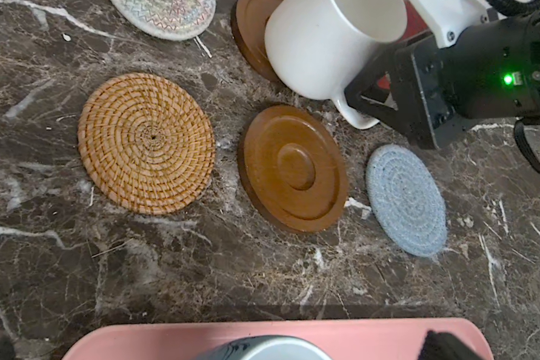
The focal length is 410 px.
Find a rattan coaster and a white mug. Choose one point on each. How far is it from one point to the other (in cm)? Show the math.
Rattan coaster: at (145, 126), depth ≈ 31.1 cm
White mug: at (322, 56), depth ≈ 32.9 cm
Offset across the image ≈ 15.0 cm
Depth offset = 32.9 − 31.1 = 1.8 cm
Total distance = √(offset across the image² + depth offset²) = √(15.0² + 1.8²) = 15.1 cm
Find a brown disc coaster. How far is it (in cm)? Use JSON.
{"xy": [294, 179], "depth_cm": 35.6}
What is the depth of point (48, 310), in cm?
24.2
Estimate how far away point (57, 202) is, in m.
0.27
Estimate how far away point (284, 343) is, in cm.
18.3
